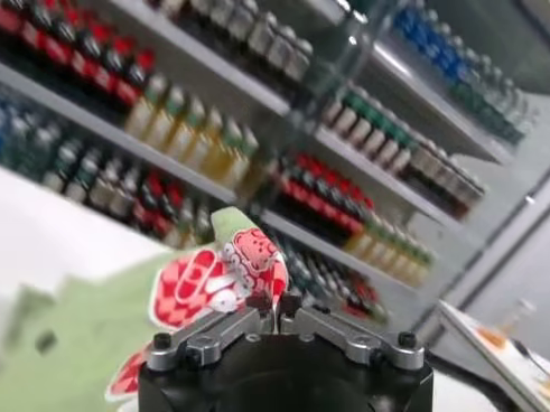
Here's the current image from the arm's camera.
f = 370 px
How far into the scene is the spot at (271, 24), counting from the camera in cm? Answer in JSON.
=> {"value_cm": 119}
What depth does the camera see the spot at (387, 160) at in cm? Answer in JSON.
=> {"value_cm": 149}
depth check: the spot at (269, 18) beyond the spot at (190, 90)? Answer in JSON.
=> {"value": false}
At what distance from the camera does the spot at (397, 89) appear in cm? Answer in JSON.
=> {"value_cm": 157}
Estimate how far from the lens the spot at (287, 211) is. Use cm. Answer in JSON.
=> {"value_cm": 144}
